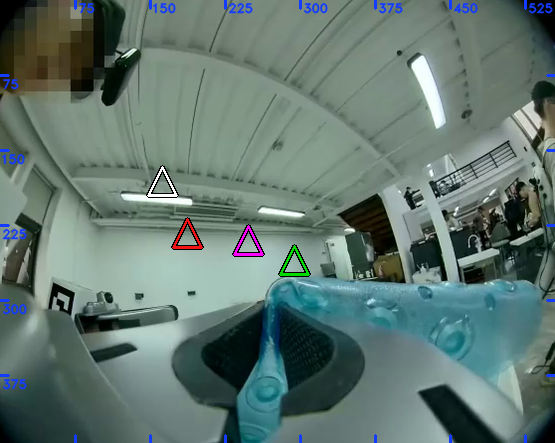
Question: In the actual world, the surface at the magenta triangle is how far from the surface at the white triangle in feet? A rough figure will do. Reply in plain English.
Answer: Approximately 9 ft.

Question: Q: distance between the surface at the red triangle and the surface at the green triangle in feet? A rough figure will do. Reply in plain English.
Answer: Best guess: 10 ft.

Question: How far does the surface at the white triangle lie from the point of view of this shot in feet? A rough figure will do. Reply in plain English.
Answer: About 6 ft from the camera.

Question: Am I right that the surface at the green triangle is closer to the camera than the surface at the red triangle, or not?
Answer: Nope

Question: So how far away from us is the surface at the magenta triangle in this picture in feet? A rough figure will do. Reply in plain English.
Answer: 13 ft, roughly.

